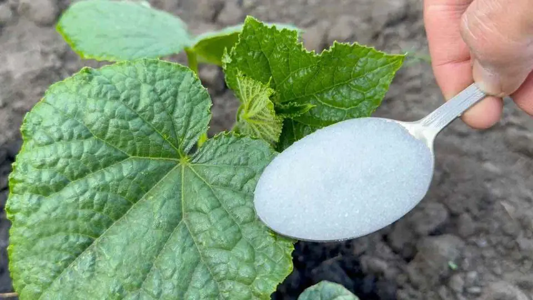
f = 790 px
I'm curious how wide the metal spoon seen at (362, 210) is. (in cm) 4.1 cm
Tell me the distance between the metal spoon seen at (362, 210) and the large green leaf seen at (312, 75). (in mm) 57 mm
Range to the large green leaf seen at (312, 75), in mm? 303 mm
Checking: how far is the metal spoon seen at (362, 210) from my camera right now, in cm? 28.1 cm
